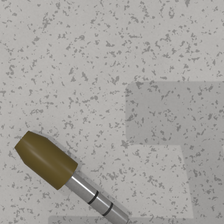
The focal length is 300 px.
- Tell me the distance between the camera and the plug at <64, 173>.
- 10.9 cm
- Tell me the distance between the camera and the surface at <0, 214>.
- 12.1 cm
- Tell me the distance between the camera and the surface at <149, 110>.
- 12.4 cm
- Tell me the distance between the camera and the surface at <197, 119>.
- 12.7 cm
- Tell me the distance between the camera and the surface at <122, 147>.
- 12.4 cm
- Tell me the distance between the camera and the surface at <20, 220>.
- 12.2 cm
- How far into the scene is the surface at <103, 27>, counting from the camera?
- 12.0 cm
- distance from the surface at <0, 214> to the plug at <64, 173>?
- 3.7 cm
